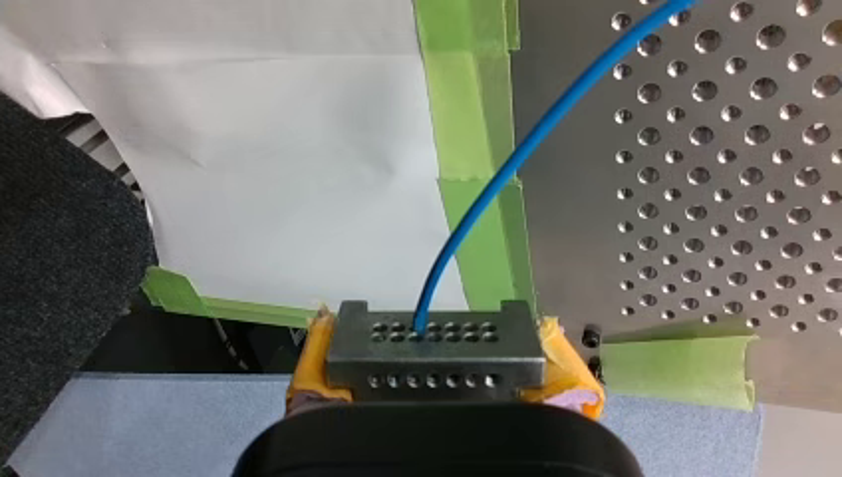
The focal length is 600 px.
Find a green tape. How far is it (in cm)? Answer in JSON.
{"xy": [676, 370], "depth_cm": 32.9}
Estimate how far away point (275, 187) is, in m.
0.366
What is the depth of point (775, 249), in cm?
27.0
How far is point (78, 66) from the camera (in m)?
0.379
